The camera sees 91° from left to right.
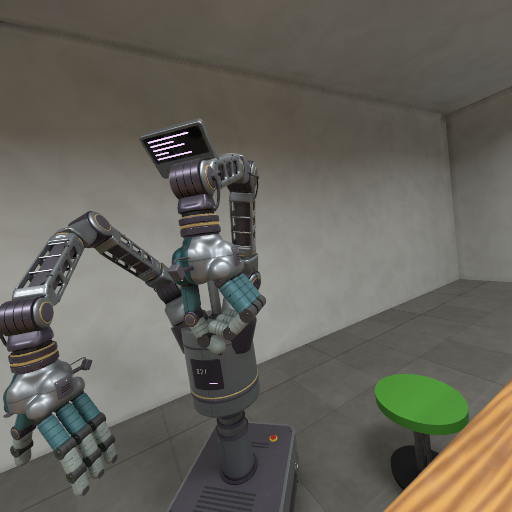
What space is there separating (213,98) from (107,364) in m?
2.82

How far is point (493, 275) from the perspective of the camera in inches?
188.39

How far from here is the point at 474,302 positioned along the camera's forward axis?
152.50 inches

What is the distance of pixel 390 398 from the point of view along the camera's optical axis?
1364 mm

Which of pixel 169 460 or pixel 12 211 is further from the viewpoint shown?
pixel 12 211

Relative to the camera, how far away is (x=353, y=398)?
2134 mm

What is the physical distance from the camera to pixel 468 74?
11.871ft

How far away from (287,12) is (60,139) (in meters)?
2.20

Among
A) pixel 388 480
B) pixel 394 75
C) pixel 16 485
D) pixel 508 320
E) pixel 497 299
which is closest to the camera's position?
pixel 388 480

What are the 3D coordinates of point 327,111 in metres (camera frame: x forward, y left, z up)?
(3.494, -0.994, 2.010)

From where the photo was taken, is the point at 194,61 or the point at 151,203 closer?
the point at 151,203

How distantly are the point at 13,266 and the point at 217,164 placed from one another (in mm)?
2239

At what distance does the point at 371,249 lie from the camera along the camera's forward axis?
3.93 m

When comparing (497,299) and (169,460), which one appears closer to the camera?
(169,460)

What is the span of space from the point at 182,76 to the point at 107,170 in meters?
1.24

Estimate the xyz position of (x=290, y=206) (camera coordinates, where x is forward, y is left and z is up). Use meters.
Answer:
(3.180, -0.437, 0.626)

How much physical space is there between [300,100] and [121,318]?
3.30m

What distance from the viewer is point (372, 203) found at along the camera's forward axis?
3.95 m

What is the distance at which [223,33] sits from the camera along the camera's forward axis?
229.6 cm

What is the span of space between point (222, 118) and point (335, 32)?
1.37 meters

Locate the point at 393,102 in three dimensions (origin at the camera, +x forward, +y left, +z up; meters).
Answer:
(4.157, -2.275, 2.540)

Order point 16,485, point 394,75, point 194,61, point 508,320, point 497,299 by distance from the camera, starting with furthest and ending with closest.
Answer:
point 497,299, point 394,75, point 508,320, point 194,61, point 16,485

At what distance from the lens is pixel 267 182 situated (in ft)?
9.90
